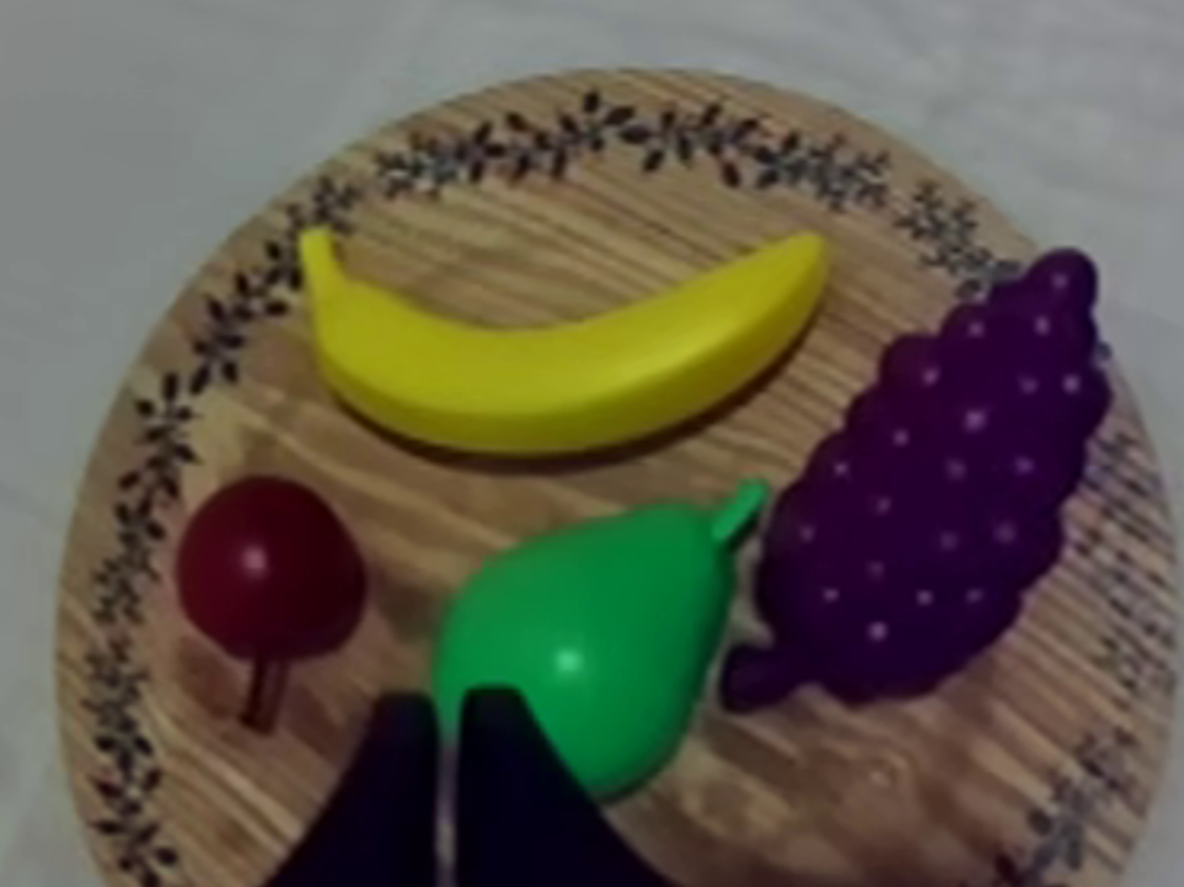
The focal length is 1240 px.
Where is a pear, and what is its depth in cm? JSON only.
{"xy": [592, 614], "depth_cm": 28.7}
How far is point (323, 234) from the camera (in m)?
0.39
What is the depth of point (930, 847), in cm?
29.6
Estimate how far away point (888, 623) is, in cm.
27.7
